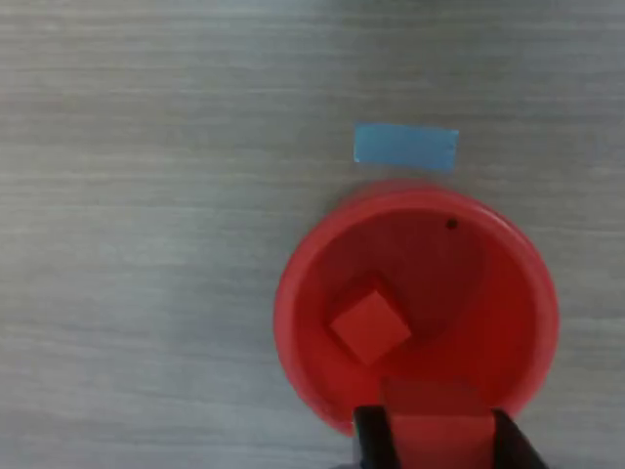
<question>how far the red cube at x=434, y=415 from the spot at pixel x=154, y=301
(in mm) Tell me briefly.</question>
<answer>Just about 183 millimeters.</answer>
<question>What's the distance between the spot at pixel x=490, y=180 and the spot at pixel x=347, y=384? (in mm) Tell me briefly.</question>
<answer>Looks like 107 millimeters.</answer>
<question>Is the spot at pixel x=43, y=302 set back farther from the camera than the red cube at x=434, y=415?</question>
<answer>Yes</answer>
